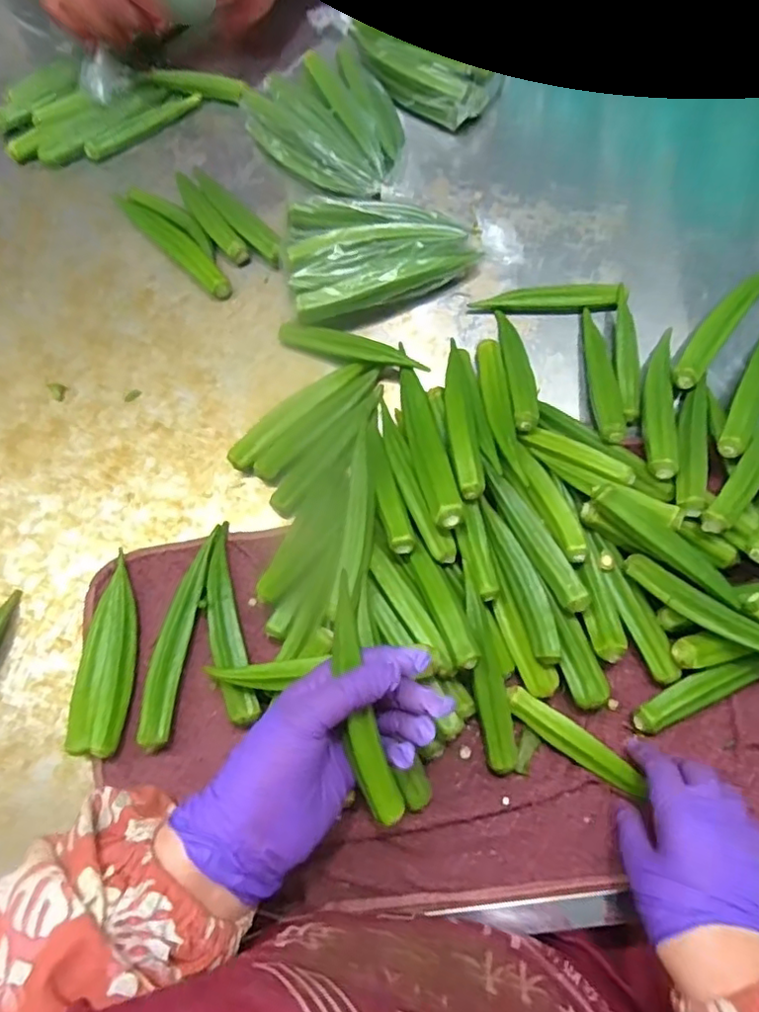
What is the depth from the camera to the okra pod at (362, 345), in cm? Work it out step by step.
Edge pixels: (279, 337), (426, 367)
True size parallel to the image plane ≈ 13.0 cm
Size in pixels = sqrt((426 - 279)^2 + (367 - 337)^2) = 150 px
Focal length ≈ 600 px
Distance = focal length * true size / size in pixels = 600 * 13.0 / 150 = 52.0 cm
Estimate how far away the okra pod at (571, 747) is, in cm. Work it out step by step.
Edge pixels: (508, 697), (646, 791)
True size parallel to the image plane ≈ 11.4 cm
Size in pixels = sqrt((646 - 508)^2 + (791 - 697)^2) = 167 px
Distance = focal length * true size / size in pixels = 600 * 11.4 / 167 = 41.0 cm
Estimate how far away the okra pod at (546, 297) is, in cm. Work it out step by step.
Edge pixels: (468, 306), (620, 299)
True size parallel to the image plane ≈ 13.3 cm
Size in pixels = sqrt((620 - 468)^2 + (306 - 299)^2) = 152 px
Distance = focal length * true size / size in pixels = 600 * 13.3 / 152 = 52.5 cm
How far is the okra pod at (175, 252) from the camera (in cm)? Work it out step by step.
Edge pixels: (123, 195), (231, 295)
True size parallel to the image plane ≈ 14.1 cm
Size in pixels = sqrt((231 - 123)^2 + (295 - 195)^2) = 147 px
Distance = focal length * true size / size in pixels = 600 * 14.1 / 147 = 57.6 cm
